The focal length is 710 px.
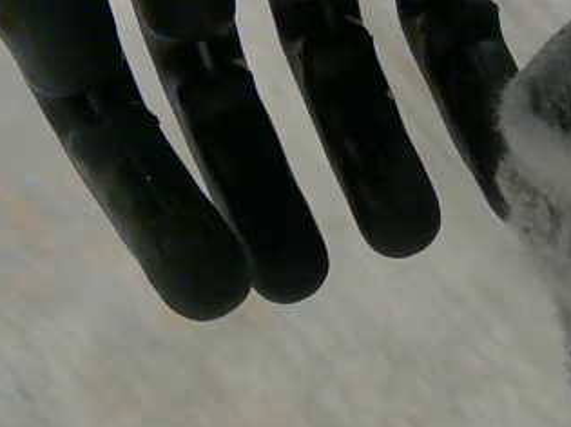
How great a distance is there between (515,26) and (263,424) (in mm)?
467

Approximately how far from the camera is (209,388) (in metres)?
0.642

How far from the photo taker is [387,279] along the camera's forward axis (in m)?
0.664

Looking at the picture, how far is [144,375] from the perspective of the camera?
646 millimetres

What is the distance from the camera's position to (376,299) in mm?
660

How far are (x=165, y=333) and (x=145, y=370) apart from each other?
36 mm

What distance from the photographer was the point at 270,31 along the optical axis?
71.9 centimetres

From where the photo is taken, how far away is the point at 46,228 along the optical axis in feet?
2.220

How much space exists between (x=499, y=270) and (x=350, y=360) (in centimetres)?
16.9

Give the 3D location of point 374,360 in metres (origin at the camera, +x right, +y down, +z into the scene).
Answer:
(0.082, 0.137, 0.646)

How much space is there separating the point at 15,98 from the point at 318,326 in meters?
0.341

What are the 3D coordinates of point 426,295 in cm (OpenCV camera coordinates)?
(13.3, 7.8, 66.1)

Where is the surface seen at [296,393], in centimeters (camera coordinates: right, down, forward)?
(1.0, 16.4, 64.0)

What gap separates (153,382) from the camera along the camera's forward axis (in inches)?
25.36

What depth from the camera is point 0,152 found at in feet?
2.271

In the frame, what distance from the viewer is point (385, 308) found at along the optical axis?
2.158 feet
